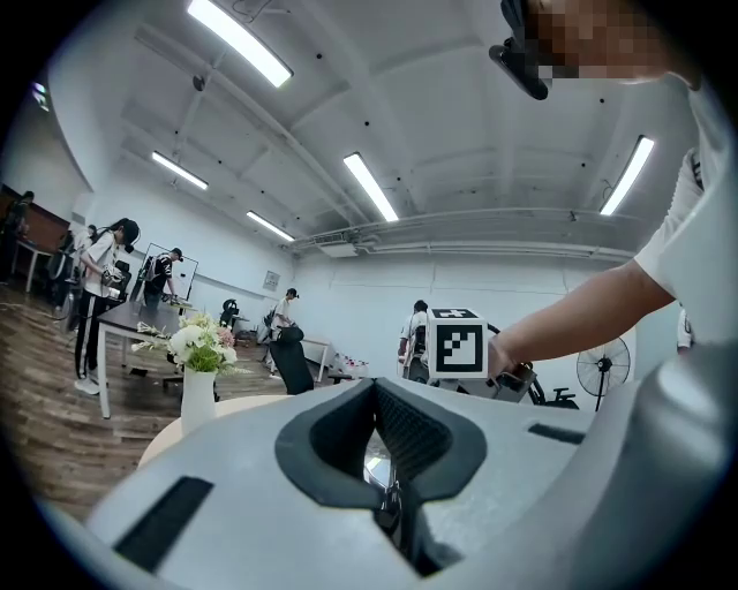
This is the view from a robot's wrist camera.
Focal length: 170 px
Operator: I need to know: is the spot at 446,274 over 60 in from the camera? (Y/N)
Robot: Y
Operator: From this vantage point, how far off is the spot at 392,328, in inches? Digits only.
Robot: 134.8
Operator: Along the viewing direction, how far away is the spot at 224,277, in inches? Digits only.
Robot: 145.2
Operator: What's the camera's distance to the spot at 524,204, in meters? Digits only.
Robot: 2.474
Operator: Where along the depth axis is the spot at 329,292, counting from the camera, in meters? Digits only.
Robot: 4.543
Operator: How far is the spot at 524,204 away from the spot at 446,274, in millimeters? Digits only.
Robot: 2115
